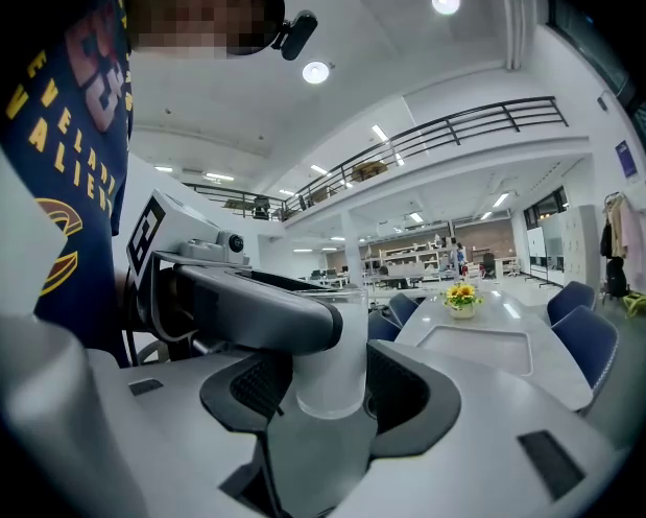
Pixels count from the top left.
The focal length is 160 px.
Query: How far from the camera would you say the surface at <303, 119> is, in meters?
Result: Roughly 3.690 meters from the viewpoint.
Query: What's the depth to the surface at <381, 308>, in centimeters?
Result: 323.8 centimeters or so.
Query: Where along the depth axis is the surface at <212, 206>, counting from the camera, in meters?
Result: I'd say 2.307 meters.
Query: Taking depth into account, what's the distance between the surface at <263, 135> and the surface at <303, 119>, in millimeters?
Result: About 1454 millimeters, straight-line.
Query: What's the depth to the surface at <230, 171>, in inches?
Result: Roughly 223.6 inches.
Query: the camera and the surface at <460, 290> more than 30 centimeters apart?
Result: Yes
